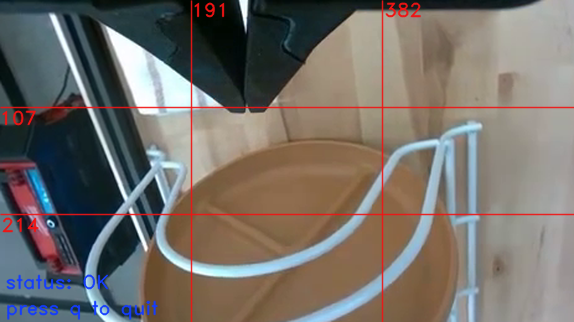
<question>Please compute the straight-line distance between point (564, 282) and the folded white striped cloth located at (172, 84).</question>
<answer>33 cm</answer>
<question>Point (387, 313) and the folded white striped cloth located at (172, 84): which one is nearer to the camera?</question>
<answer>Point (387, 313)</answer>
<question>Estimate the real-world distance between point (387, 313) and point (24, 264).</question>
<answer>212 cm</answer>
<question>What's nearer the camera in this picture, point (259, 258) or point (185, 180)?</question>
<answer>Point (259, 258)</answer>
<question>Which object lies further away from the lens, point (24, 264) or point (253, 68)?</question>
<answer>Point (24, 264)</answer>
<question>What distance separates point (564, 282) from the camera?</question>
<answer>31 cm</answer>
